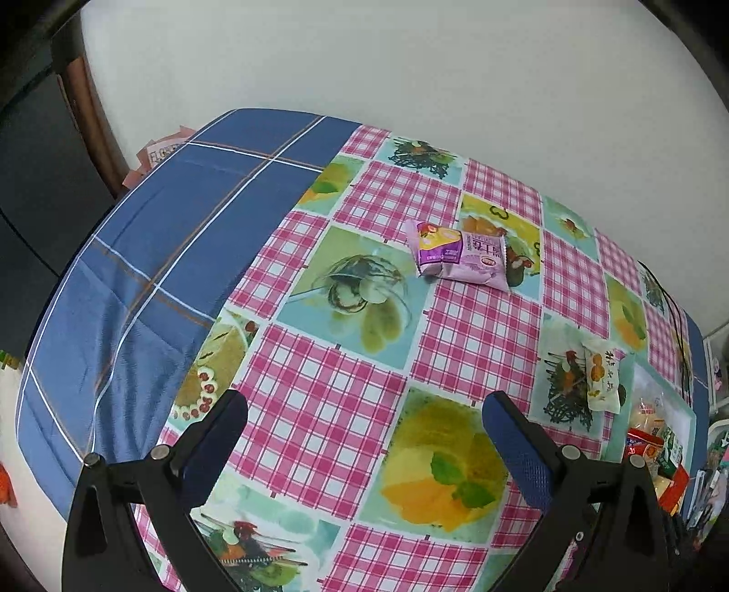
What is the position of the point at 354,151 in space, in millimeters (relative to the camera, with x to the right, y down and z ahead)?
(-11, -217, 333)

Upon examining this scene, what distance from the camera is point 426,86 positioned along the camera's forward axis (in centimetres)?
29.3

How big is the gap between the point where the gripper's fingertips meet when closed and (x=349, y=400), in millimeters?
82

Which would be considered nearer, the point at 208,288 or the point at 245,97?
the point at 208,288

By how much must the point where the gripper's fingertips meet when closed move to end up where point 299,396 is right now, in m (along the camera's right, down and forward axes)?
(-0.048, 0.029, 0.073)

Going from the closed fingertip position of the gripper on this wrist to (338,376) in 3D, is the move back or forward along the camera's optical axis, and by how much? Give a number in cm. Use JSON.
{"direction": "forward", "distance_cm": 8.3}

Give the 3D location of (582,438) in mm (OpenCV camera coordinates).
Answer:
(225, 129, 201)

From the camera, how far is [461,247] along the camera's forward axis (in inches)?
9.11

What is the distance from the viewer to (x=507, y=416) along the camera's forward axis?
8.5 centimetres

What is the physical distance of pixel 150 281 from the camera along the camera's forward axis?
0.754 feet

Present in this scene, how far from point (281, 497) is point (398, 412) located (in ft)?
0.366

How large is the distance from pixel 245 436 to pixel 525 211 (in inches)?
15.93

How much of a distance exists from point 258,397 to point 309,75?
47.1 cm

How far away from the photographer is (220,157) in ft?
1.058

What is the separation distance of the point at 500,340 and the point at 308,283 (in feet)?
0.603

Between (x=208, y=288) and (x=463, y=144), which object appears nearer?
(x=208, y=288)

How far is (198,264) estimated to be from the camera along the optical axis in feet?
0.800

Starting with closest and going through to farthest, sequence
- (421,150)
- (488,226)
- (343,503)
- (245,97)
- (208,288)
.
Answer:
(343,503) → (208,288) → (488,226) → (421,150) → (245,97)

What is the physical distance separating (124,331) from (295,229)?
209 millimetres

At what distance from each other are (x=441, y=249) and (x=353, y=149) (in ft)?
0.695

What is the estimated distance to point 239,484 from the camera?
168 mm

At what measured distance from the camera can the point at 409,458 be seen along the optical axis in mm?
190

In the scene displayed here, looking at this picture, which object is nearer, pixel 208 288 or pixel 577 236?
pixel 208 288

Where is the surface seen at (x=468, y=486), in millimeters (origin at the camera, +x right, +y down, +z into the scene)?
(84, 139, 182)

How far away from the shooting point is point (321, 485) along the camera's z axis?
17.6 centimetres

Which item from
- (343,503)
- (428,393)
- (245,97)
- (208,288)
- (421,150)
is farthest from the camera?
(245,97)

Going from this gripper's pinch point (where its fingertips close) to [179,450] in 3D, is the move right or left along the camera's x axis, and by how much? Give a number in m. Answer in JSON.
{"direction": "left", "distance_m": 0.054}
